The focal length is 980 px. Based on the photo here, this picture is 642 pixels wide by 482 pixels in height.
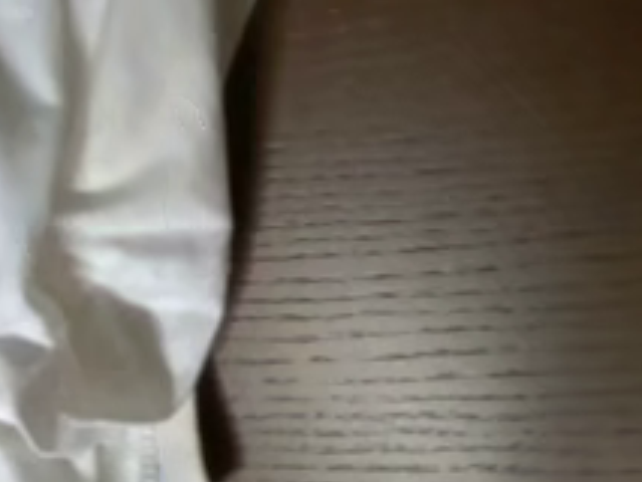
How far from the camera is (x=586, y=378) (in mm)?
225

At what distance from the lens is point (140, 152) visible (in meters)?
0.208

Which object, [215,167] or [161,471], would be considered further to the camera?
[161,471]

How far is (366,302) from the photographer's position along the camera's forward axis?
9.17 inches

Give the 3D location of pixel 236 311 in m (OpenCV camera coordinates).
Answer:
(-0.021, 0.017, 0.242)

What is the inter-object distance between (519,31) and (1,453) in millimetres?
164

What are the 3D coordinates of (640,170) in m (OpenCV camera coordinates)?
(0.068, -0.015, 0.205)

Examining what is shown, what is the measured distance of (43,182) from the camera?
209 millimetres

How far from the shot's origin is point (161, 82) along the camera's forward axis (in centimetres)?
20.0

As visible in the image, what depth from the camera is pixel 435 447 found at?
0.242m

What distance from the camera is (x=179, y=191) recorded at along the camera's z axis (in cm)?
21.2

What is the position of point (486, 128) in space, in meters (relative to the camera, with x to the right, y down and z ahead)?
(0.036, -0.025, 0.211)

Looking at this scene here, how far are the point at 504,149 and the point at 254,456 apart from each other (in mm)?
105

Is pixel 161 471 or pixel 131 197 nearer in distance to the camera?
pixel 131 197

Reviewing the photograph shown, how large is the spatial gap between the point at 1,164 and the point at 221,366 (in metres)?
0.076

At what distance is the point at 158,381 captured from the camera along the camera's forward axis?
0.775 feet

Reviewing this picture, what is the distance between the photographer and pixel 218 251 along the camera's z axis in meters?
0.221

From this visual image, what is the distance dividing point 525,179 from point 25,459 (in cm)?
14.3

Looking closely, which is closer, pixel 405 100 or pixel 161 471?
pixel 405 100

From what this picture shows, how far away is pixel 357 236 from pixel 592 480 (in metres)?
0.081

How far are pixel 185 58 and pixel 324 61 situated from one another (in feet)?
0.108
